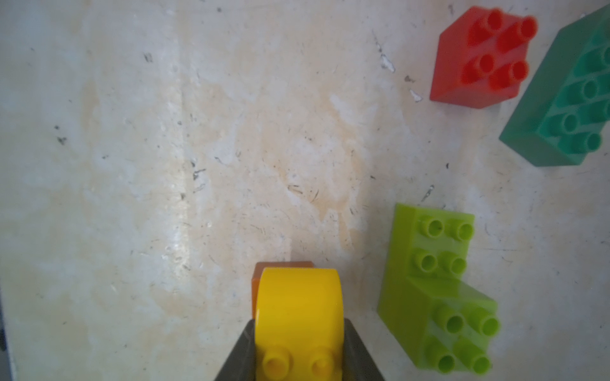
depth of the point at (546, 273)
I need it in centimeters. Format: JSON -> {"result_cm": 13.4}
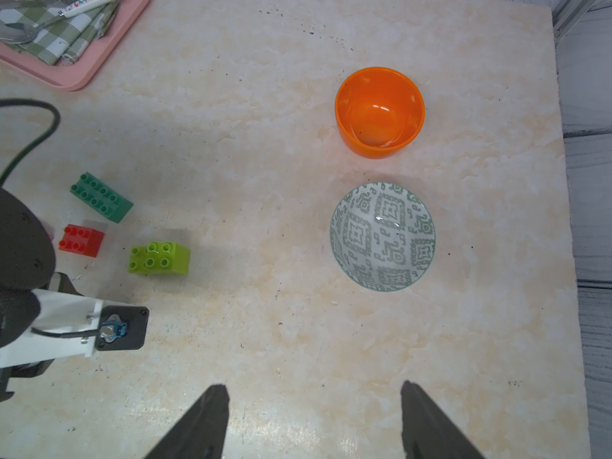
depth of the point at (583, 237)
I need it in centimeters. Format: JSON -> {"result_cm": 32.0}
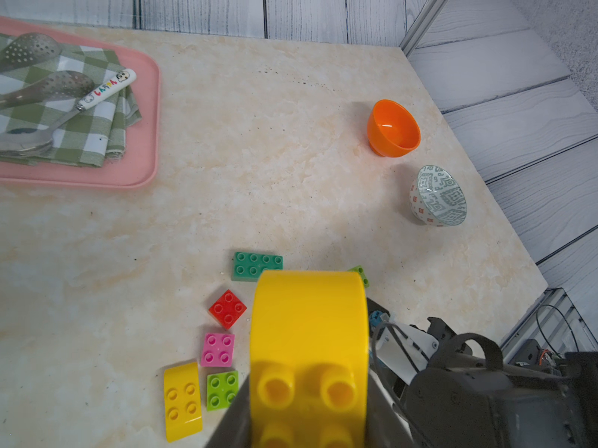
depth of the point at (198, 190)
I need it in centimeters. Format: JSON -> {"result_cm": 34.1}
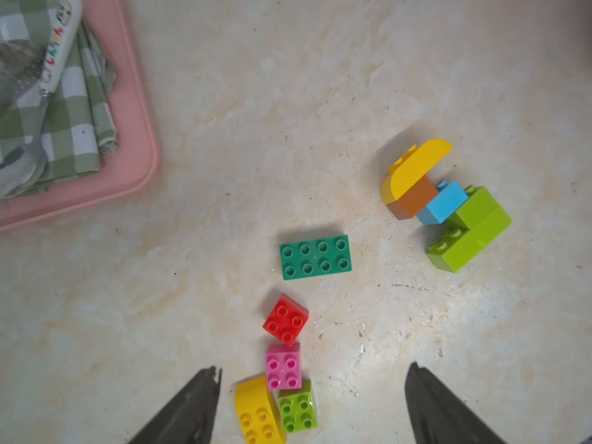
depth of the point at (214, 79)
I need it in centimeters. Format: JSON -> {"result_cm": 24.7}
